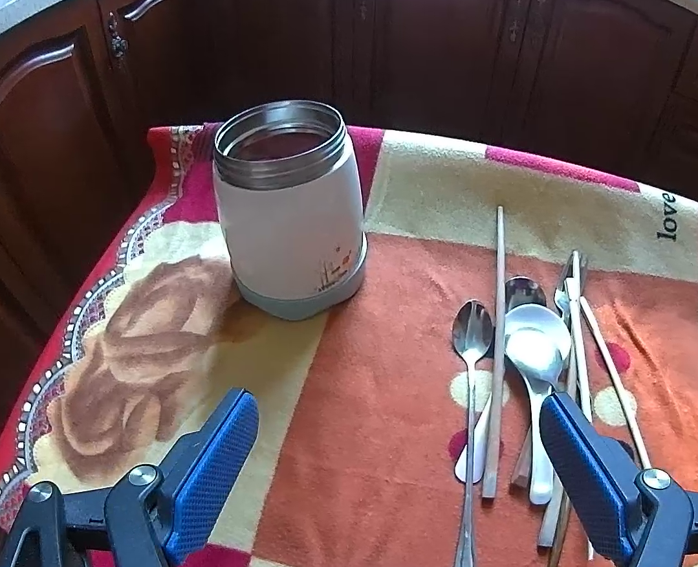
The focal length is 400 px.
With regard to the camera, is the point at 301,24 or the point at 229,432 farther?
the point at 301,24

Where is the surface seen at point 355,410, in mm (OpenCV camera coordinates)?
(3, 81, 248)

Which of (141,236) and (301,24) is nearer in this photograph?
(141,236)

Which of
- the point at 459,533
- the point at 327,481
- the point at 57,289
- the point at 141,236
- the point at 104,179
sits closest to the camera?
the point at 459,533

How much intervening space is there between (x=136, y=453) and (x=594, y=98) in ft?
3.613

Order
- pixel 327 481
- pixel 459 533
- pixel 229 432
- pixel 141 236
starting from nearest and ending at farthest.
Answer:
pixel 229 432, pixel 459 533, pixel 327 481, pixel 141 236

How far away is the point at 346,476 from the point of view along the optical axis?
8.67 inches

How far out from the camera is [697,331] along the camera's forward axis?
26.2 centimetres

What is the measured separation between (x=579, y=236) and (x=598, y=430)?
0.577ft

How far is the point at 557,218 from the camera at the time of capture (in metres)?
0.321

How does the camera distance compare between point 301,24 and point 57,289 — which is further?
point 301,24

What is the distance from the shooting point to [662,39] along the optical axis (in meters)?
0.585

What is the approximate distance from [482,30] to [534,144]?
347mm

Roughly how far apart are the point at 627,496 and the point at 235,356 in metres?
0.258

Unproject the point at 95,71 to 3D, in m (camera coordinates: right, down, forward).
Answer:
(-0.529, -0.426, 0.606)

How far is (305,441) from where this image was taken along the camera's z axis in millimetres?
235

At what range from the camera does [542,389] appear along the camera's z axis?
0.232 m

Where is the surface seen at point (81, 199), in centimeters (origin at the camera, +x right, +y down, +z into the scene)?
(-56.0, -17.5, 67.9)

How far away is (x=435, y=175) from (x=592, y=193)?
0.491 feet

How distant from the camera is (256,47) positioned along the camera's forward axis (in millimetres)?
947

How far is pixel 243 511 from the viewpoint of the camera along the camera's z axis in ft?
0.678

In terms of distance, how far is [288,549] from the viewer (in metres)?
0.191

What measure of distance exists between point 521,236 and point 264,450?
268mm
